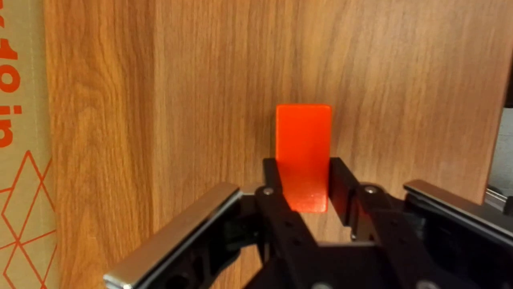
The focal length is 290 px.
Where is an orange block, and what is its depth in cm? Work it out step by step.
Position in the image: (303, 119)
Edge pixels: (275, 157), (329, 158)
Span in pixels = sqrt((329 - 275)^2 + (158 - 157)^2) = 54 px
Actual span: about 3.0 cm
Depth = focal length * actual span / span in pixels = 290 * 3.0 / 54 = 16.1 cm
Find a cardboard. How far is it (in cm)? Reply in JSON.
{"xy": [29, 271], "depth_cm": 27.3}
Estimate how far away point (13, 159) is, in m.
0.253
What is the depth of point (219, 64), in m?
0.233
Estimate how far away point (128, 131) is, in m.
0.253
